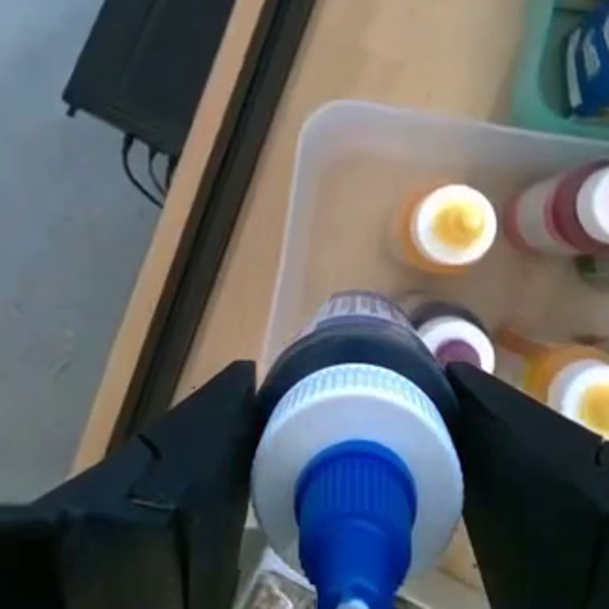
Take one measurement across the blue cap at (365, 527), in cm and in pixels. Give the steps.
Real span ≈ 1.3 cm
Opposite edges: (299, 527), (410, 527)
Span in pixels = 410 - 299 = 111 px
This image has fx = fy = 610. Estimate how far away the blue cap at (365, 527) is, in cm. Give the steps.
Distance = focal length × real span / span in pixels = 610 × 1.3 / 111 = 7.1 cm
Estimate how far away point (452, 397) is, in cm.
9.3
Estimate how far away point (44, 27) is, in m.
1.15
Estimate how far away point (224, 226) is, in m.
0.29
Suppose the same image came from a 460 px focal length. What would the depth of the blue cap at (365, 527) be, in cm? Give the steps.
Distance = focal length × real span / span in pixels = 460 × 1.3 / 111 = 5.4 cm
